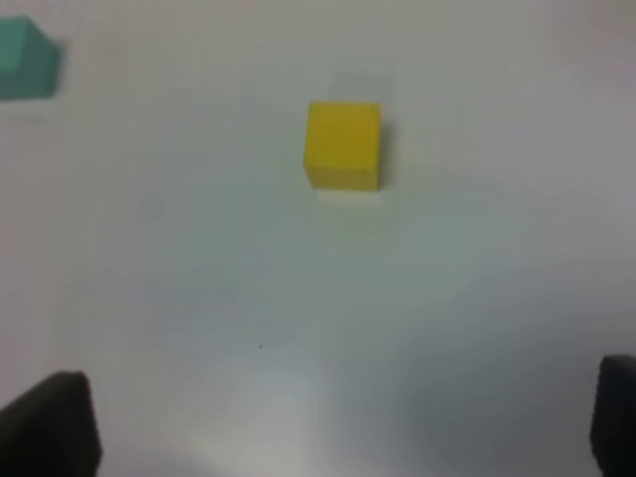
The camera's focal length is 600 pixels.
Estimate the camera's range to the yellow cube near (343, 144). Use m.
Around 0.329 meters

Is the gap between the camera and the spot at (175, 98) smaller than 0.23 meters?
Nope

The spot at (619, 161): less than 0.8 meters from camera?
Yep

Tell me the distance between the camera and the spot at (340, 275). Use m.
Around 0.340 meters

What's the depth to the spot at (486, 179)? Use m.
Around 0.351 meters

